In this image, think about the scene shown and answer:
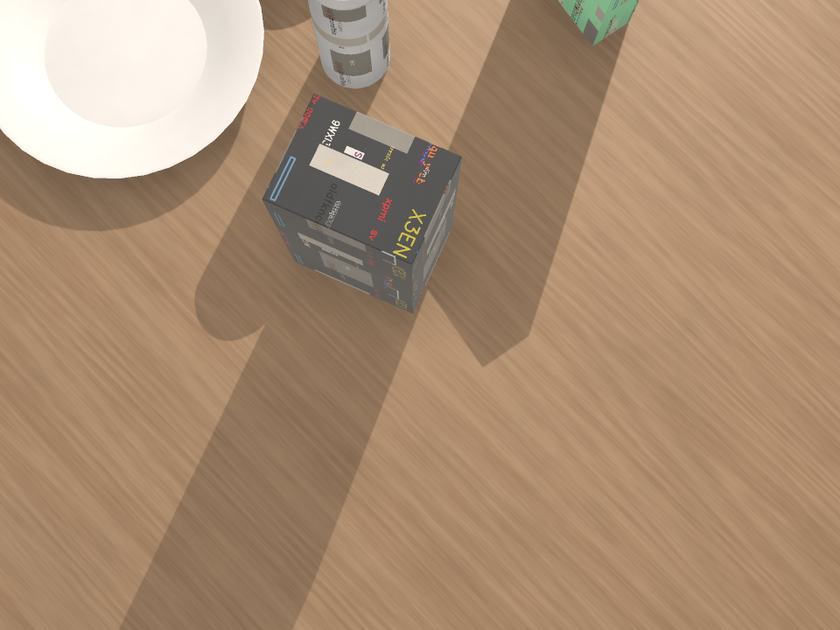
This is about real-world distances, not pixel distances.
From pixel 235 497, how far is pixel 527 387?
0.223 metres

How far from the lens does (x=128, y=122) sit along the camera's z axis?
744 mm

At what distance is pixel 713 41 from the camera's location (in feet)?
2.501

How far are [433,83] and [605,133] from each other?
0.136 m

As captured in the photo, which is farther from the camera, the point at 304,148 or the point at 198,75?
the point at 198,75

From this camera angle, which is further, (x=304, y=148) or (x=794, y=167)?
(x=794, y=167)

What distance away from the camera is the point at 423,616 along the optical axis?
687 millimetres

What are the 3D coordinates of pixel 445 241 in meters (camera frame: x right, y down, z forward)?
(0.019, -0.055, 0.734)

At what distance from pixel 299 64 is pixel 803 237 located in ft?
1.322

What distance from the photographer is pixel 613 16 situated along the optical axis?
0.725 metres

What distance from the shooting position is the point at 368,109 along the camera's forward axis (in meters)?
0.751

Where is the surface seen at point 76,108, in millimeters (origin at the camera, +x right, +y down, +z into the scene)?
(-260, -157, 746)

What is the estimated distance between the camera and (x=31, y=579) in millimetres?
690

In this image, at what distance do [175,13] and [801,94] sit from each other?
19.10 inches

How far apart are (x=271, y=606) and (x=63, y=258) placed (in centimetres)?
29.7

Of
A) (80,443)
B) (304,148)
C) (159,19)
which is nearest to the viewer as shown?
(304,148)

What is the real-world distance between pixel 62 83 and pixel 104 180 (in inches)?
3.28

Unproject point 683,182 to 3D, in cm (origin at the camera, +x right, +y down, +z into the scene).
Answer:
(19.9, -10.0, 74.2)

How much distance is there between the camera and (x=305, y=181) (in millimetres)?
573

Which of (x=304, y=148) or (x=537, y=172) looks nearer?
(x=304, y=148)

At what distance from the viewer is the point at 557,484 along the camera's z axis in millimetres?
703

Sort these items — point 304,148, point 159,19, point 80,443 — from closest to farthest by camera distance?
point 304,148, point 80,443, point 159,19

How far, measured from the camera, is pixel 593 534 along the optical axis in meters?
0.697
